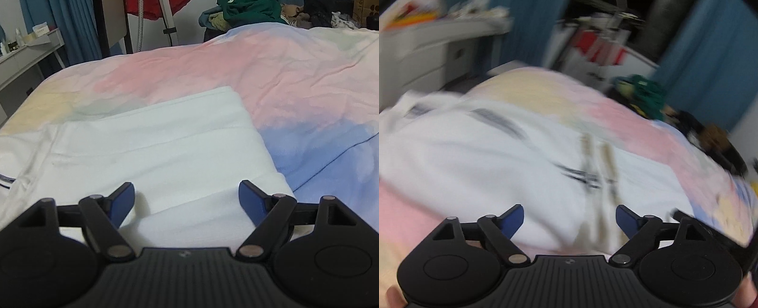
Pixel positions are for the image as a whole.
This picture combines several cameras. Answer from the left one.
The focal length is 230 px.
Operator: What's the depth to the bed near column 319, row 80?
Robot: Around 34.3 centimeters
Operator: How far does the camera sit from pixel column 148, row 67?
Robot: Around 50.1 centimeters
Operator: What depth would a depth sensor at the camera report for pixel column 50, row 40?
Robot: Around 139.5 centimeters
Operator: Compared with pixel column 24, row 14, is pixel column 280, row 52 closer to the camera?
Robot: Yes
Operator: Quick one: depth of pixel column 247, row 8?
Robot: Around 112.2 centimeters
Operator: Is it pixel column 174, row 81 or pixel column 181, row 7 that's closer to the camera?
Robot: Pixel column 174, row 81
